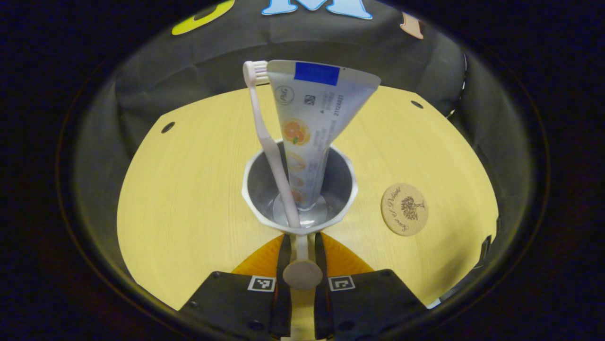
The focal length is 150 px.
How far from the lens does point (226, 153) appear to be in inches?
9.86

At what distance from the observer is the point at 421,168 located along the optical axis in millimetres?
238

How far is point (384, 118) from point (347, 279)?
392 mm

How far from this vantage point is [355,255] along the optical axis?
97mm

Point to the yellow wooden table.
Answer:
(189, 180)

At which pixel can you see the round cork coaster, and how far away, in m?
(405, 209), 0.193 m

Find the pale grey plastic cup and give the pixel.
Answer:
(341, 183)

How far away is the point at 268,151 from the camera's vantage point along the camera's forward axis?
4.82 inches

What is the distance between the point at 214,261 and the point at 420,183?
0.368 metres

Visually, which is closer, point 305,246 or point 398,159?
point 305,246

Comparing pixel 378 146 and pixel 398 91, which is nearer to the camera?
pixel 378 146

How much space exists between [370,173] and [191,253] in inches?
12.51

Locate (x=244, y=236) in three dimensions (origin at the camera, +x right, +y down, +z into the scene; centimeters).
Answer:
(-7.6, 9.1, 17.4)

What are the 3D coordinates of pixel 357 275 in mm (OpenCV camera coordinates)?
(32, 66, 65)

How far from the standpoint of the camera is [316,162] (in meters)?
0.102

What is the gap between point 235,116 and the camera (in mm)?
317

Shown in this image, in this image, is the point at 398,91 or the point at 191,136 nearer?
the point at 191,136

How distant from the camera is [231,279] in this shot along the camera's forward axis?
60mm

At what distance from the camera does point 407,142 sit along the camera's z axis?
0.275 m

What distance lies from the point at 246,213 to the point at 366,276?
17.2 cm
